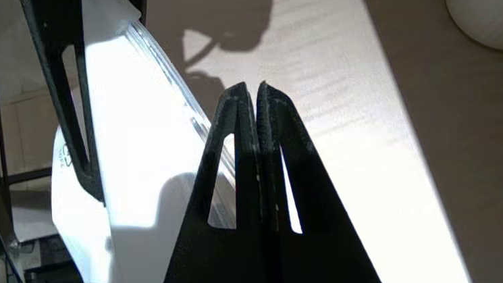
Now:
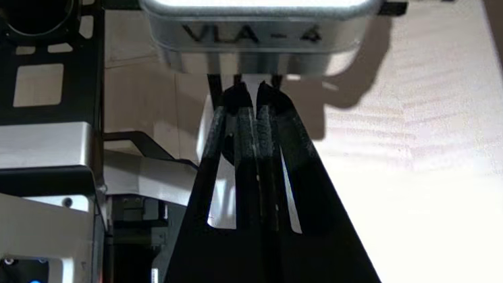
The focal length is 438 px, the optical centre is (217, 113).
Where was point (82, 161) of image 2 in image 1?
out of view
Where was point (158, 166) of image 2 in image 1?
hidden
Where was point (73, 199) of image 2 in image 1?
out of view
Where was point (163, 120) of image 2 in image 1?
hidden
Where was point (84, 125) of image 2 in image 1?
out of view
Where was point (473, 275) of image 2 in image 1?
out of view
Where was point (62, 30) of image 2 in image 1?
out of view
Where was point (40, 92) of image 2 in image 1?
out of view
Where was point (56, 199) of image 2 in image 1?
out of view
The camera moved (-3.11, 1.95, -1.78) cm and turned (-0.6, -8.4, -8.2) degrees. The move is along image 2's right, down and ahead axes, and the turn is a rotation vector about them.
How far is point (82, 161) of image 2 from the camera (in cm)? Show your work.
In image 1: out of view, so can't triangulate
Depth by eye ≈ 48.2 cm
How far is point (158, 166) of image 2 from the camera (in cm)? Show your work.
In image 1: hidden, so can't triangulate
Depth by eye ≈ 86.4 cm
